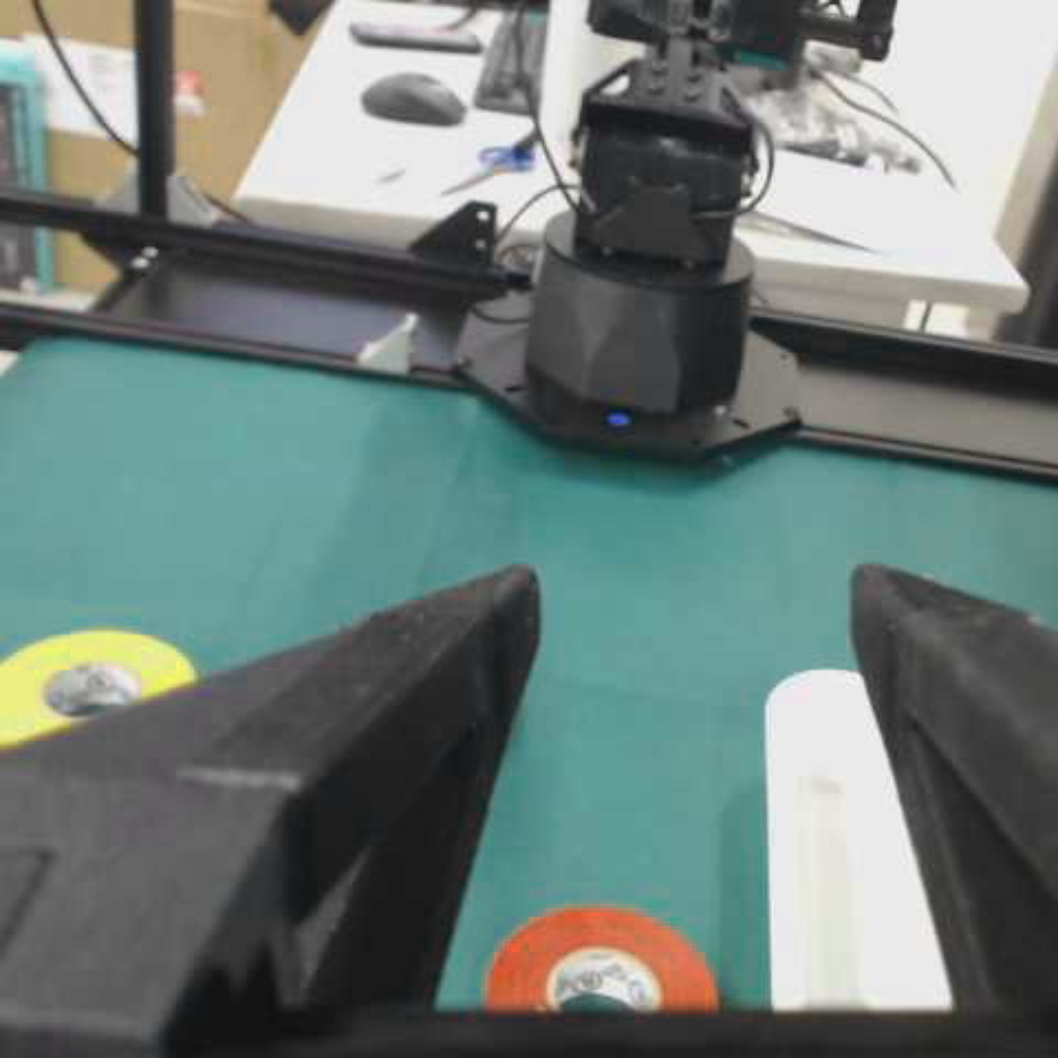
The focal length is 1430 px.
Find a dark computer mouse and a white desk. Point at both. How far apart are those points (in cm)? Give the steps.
Dark computer mouse: pixel (415, 95), depth: about 152.6 cm
White desk: pixel (441, 157), depth: about 144.6 cm
Gap across the image: about 9.7 cm
Depth gap = 152.6 - 144.6 = 8.0 cm
Distance = sqrt(gap across the image^2 + depth gap^2) = sqrt(9.7^2 + 8.0^2) = 12.6 cm
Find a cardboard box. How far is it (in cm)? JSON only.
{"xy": [217, 93], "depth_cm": 199.8}
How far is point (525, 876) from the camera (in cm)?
12.4
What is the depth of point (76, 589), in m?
0.61
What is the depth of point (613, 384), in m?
0.79
